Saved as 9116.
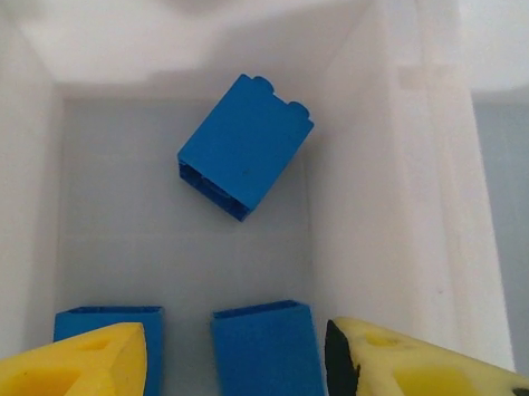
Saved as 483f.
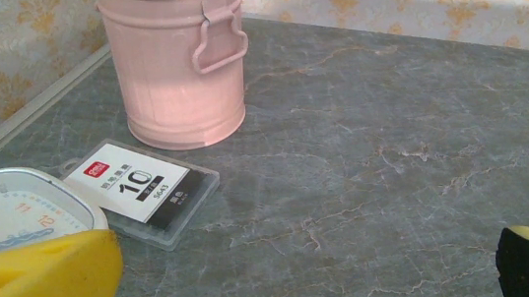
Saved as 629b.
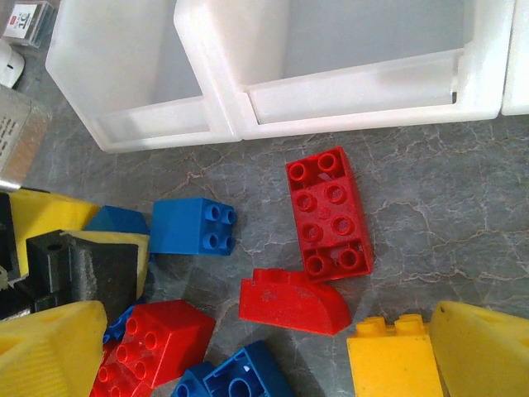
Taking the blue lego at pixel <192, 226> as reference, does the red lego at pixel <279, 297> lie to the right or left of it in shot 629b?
right
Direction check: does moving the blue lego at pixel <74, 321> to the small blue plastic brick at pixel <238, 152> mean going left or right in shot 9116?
right
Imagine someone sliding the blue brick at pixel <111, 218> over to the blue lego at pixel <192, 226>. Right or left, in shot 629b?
right
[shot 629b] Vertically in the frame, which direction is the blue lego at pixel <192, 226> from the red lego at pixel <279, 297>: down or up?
up
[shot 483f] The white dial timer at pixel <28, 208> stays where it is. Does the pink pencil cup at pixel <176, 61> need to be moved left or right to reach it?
left
